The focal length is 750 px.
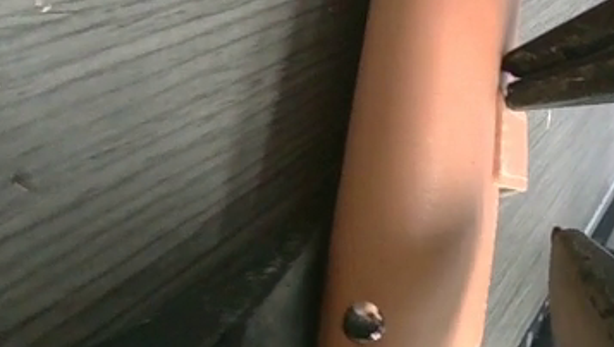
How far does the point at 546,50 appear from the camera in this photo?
15.7 cm

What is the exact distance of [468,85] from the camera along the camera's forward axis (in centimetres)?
13.5

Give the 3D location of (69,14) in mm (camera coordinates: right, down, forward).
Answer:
(-28, -20, 98)

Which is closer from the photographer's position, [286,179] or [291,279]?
[291,279]

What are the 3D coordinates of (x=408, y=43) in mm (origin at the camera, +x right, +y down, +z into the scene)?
(18, -23, 131)

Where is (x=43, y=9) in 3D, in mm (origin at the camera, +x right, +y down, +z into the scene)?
(-30, -20, 95)

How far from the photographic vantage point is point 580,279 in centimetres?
10.5

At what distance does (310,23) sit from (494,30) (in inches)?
1.41

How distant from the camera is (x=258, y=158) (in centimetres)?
13.5

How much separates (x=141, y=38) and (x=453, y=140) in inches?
2.20

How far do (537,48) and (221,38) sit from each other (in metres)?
0.074

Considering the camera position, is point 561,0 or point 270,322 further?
point 561,0

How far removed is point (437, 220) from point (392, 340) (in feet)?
0.072

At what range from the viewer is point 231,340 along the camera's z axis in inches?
3.59

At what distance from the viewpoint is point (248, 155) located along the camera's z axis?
13.2 centimetres

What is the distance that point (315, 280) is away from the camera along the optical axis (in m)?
0.136

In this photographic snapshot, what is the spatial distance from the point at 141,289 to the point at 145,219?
0.42 inches

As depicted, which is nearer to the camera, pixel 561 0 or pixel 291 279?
pixel 291 279

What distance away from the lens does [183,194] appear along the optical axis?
0.121 metres

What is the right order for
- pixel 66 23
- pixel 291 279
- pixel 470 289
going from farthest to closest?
pixel 470 289
pixel 291 279
pixel 66 23

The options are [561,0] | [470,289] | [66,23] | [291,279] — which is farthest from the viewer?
[561,0]

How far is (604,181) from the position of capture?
0.416 m

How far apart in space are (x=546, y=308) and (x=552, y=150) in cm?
8.3
